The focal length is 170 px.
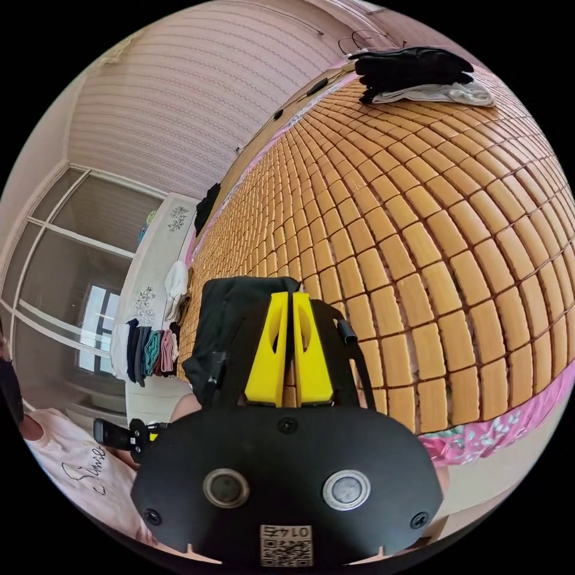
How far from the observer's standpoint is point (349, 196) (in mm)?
192

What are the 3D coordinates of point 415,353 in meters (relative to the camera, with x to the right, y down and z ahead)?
(0.102, 0.047, 0.104)

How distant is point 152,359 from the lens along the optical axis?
778 millimetres

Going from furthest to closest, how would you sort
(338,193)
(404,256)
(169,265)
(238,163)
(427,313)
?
(169,265), (238,163), (338,193), (404,256), (427,313)

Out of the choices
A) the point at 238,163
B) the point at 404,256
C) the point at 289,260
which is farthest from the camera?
the point at 238,163

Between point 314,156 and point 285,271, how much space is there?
272mm

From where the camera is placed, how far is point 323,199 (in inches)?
8.94

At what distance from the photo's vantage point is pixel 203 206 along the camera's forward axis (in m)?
1.553

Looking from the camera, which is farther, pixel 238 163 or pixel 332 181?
pixel 238 163

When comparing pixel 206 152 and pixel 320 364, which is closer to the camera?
pixel 320 364

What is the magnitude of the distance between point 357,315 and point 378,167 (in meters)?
0.191

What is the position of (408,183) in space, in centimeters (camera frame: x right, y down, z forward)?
(13.3, -11.9, 13.1)

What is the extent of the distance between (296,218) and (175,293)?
0.829 m

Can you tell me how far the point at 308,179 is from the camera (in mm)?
282

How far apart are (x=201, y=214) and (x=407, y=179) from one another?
6.230ft

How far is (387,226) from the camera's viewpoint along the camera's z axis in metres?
0.145

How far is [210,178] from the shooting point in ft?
5.582

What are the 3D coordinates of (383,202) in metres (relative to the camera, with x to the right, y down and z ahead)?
(0.108, -0.101, 0.152)

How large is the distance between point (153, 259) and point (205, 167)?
124.6 centimetres

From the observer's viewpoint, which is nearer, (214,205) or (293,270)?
(293,270)

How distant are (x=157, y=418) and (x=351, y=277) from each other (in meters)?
1.934

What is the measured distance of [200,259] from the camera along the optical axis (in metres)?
0.929

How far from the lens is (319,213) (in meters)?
0.228
